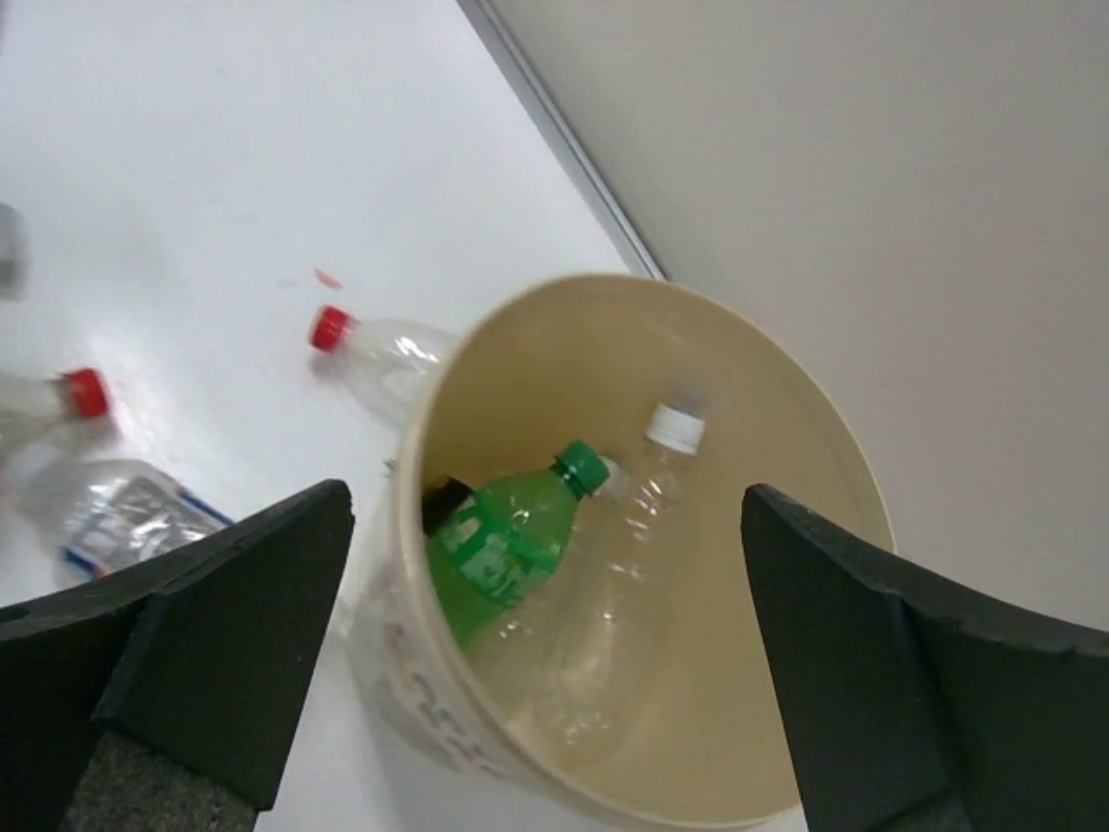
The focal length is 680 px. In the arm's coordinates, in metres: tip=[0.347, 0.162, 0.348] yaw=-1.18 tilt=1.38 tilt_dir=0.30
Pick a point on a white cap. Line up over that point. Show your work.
White cap: pixel (680, 432)
Where the gripper would land: (427, 593)
Offset right in the picture ≈ 0.147 m
Offset up in the picture ≈ 0.118 m
Picture right, in the arm's axes = (cos(yaw), sin(yaw)) = (cos(-1.18), sin(-1.18)) = (0.381, -0.925)
Picture up, in the arm's axes = (-sin(yaw), cos(yaw)) = (0.925, 0.381)
Move = offset right * picture right + offset up * picture up = 0.147 * (0.381, -0.925) + 0.118 * (0.925, 0.381) = (0.165, -0.091) m
Goal = tip + move = (0.347, 0.162) + (0.165, -0.091) = (0.512, 0.071) m
Length of the move = sqrt(0.165^2 + (-0.091)^2) = 0.188 m
Lined up before moving (within 0.02 m)? 0.188 >= 0.02, so no
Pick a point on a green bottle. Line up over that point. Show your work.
Green bottle: pixel (498, 546)
Where the gripper would land: (427, 593)
Offset right in the picture ≈ 0.061 m
Offset up in the picture ≈ 0.055 m
Picture right, in the arm's axes = (cos(yaw), sin(yaw)) = (cos(-1.18), sin(-1.18)) = (0.381, -0.925)
Picture up, in the arm's axes = (-sin(yaw), cos(yaw)) = (0.925, 0.381)
Move = offset right * picture right + offset up * picture up = 0.061 * (0.381, -0.925) + 0.055 * (0.925, 0.381) = (0.074, -0.035) m
Goal = tip + move = (0.347, 0.162) + (0.074, -0.035) = (0.421, 0.127) m
Length of the move = sqrt(0.074^2 + (-0.035)^2) = 0.082 m
Lined up before moving (within 0.02 m)? 0.082 >= 0.02, so no
